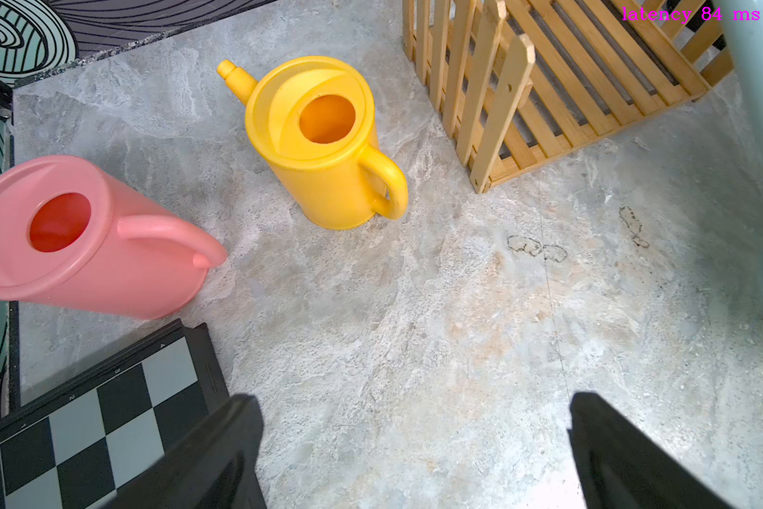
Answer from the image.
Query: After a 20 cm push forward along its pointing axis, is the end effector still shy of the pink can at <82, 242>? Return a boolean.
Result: False
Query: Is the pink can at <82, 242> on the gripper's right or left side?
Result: Left
